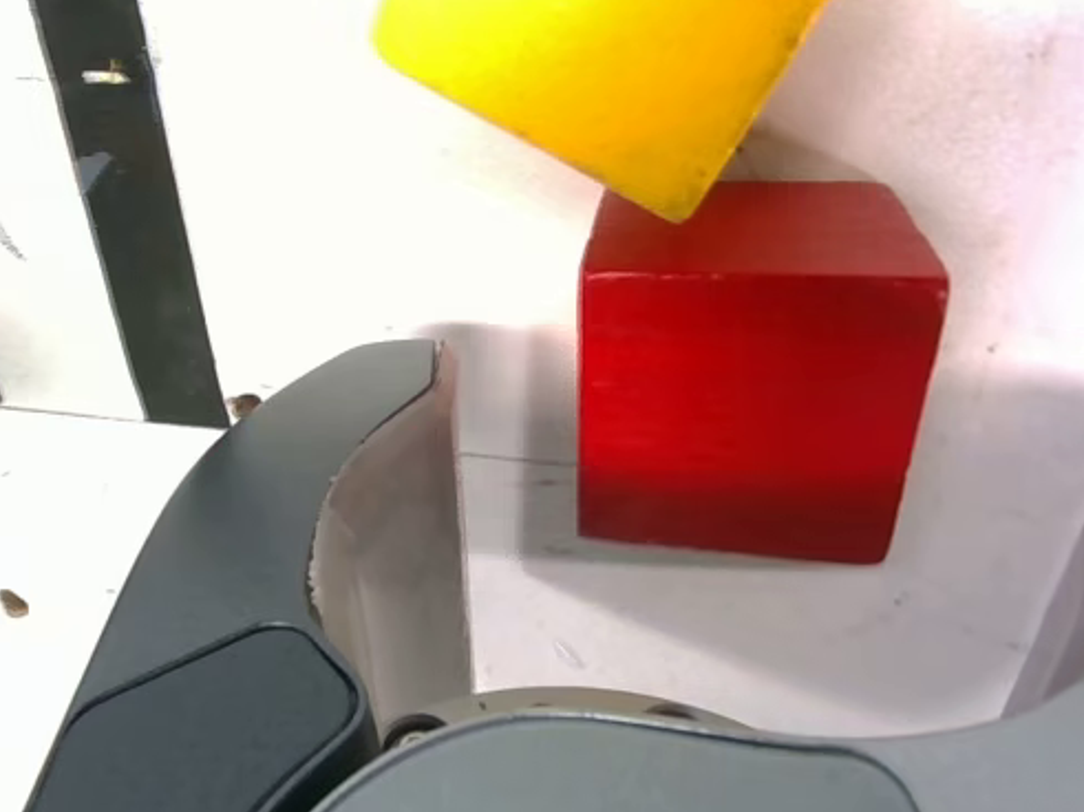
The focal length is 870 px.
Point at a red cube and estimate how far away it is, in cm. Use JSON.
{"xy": [758, 336], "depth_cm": 9.9}
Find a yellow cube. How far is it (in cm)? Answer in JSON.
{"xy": [621, 31], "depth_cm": 8.6}
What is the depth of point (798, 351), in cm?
9.8
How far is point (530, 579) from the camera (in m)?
0.178
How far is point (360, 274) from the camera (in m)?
0.152
